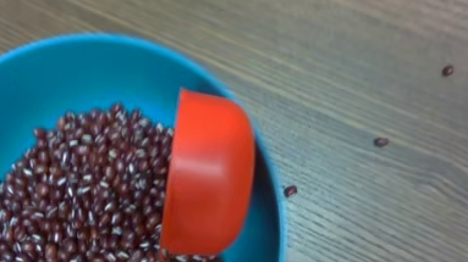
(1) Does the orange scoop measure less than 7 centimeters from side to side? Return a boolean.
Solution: true
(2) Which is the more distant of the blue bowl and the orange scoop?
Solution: the blue bowl
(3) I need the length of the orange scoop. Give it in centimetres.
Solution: around 5.5 centimeters
